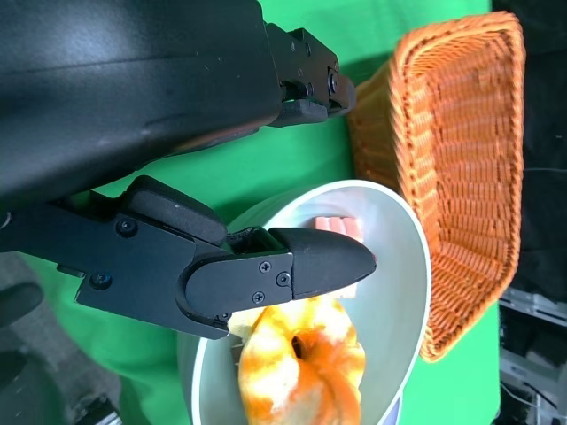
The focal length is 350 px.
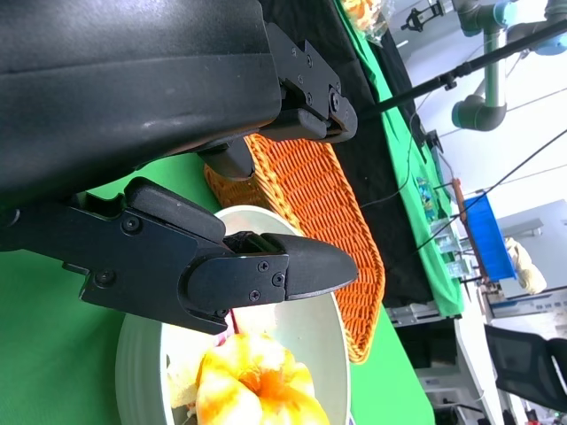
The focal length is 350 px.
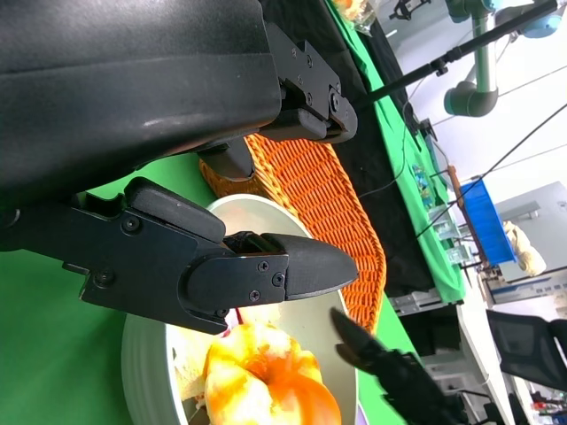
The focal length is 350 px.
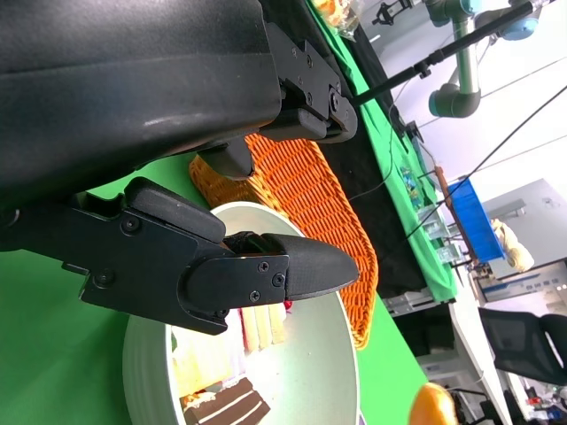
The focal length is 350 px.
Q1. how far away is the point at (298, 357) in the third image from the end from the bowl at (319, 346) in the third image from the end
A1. About 0.8 inches.

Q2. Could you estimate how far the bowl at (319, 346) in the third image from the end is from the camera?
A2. About 12.1 inches.

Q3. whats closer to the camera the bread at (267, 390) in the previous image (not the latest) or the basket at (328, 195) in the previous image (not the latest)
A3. The bread.

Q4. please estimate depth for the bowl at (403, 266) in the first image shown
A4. About 10.5 inches.

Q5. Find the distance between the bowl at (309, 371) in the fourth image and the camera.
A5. About 12.1 inches.

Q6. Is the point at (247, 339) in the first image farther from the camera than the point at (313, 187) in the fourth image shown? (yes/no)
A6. No.

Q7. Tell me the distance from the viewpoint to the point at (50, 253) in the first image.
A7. About 2.9 inches.

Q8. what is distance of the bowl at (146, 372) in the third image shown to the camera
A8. About 6.2 inches.

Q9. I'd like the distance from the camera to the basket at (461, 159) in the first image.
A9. About 15.0 inches.

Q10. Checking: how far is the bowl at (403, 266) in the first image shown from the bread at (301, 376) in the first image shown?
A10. About 4.4 inches.

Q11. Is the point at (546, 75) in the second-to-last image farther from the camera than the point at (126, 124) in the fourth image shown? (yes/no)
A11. Yes.

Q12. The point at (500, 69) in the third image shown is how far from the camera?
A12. About 64.4 inches.

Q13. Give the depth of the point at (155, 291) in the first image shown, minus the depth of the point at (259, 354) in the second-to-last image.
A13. -6.1 inches.

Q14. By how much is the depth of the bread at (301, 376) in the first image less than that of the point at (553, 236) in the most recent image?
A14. 39.6 inches.

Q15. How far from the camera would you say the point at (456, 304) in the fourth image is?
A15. About 45.2 inches.

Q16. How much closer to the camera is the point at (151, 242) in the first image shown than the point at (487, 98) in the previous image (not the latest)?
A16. 46.4 inches.

